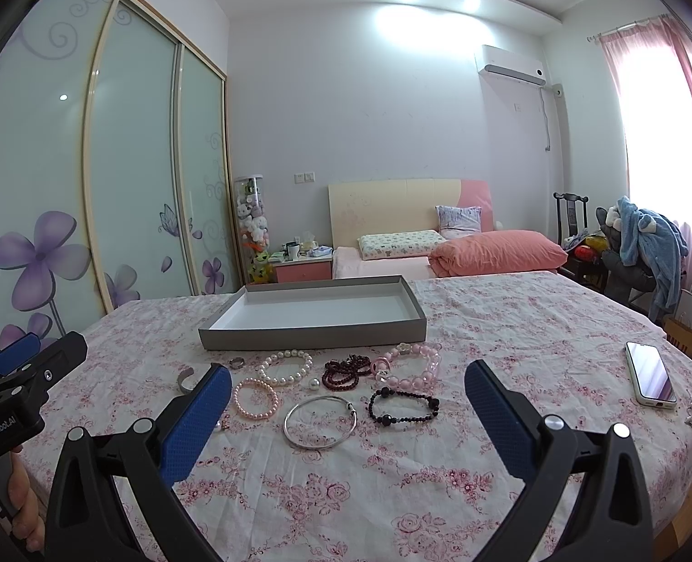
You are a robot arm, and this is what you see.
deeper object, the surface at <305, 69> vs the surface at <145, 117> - The surface at <305, 69>
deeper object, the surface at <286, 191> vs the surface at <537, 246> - The surface at <286, 191>
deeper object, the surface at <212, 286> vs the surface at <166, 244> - The surface at <212, 286>
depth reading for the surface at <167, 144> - 1.3 m
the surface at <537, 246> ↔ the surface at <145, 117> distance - 2.2 m
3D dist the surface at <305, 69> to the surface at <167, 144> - 1.5 m
